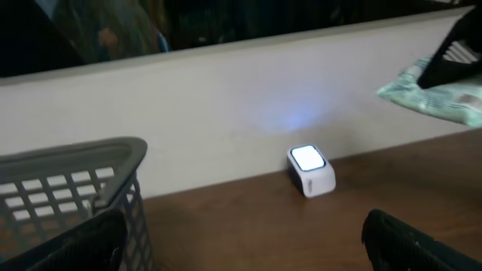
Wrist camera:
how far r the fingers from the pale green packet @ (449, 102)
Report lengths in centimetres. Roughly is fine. 33
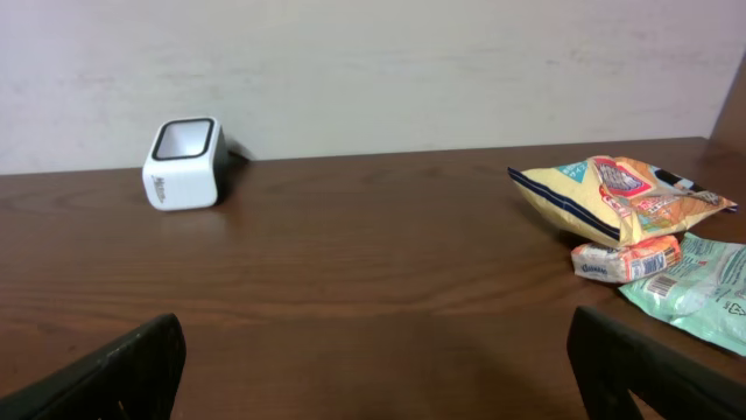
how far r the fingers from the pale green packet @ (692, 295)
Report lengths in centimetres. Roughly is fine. 33
